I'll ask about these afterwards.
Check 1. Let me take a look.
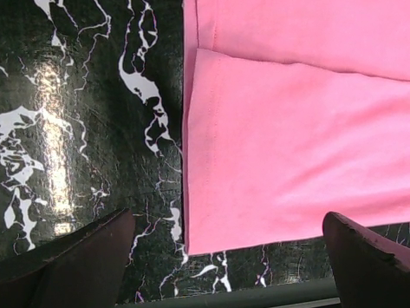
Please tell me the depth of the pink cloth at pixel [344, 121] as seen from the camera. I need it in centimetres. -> Maybe 27.0 cm.
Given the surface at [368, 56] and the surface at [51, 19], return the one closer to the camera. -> I'd say the surface at [51, 19].
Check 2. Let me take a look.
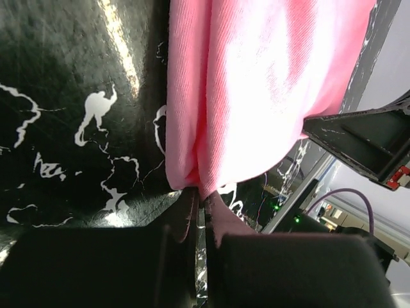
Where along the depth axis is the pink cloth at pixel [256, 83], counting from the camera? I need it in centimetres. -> Approximately 13.1 cm.
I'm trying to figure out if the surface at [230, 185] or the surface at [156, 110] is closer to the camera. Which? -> It looks like the surface at [156, 110] is nearer.
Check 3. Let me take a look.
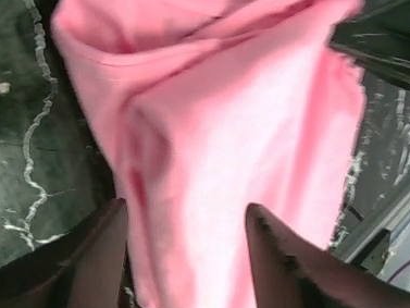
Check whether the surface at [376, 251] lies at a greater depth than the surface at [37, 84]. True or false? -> True.
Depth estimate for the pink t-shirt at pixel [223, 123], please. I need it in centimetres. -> Estimated at 18.5 cm.
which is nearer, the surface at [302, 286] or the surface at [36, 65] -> The surface at [302, 286] is closest.
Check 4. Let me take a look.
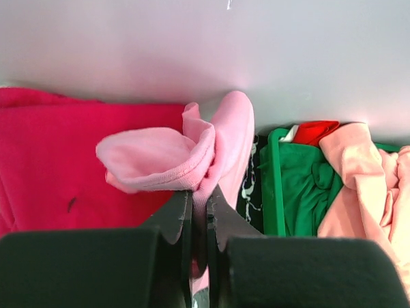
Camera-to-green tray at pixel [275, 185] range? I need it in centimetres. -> Maybe 36.7 cm.
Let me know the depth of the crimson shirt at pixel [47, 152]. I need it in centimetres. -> Maybe 26.8 cm.
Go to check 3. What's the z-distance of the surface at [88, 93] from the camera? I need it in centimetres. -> Around 17.0 cm.
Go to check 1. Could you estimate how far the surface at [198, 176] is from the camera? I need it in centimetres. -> It's roughly 25.1 cm from the lens.
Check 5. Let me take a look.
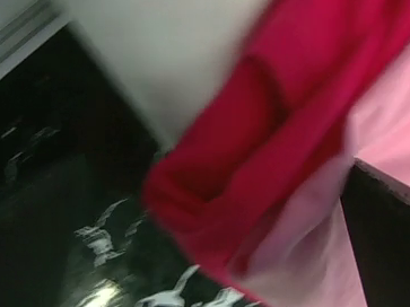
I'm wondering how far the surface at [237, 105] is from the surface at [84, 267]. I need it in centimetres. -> roughly 8.5 cm
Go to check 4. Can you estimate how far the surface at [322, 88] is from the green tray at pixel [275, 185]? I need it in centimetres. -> They're about 14.2 cm apart.
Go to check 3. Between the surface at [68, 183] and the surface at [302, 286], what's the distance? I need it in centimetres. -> Roughly 14.4 cm in a straight line.
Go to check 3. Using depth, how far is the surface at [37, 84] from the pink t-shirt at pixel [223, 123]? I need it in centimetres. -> It's about 7.9 cm.
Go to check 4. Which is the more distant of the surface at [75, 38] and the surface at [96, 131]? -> I think the surface at [96, 131].
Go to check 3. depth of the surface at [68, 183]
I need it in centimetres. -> Roughly 19.6 cm from the viewpoint.
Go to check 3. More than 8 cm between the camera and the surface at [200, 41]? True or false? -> True.
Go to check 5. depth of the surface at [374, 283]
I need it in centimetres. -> About 11.8 cm from the camera.
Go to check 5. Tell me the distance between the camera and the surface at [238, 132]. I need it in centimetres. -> The camera is 13.3 cm from the surface at [238, 132].
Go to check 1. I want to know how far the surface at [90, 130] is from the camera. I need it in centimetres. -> That's 23.5 cm.
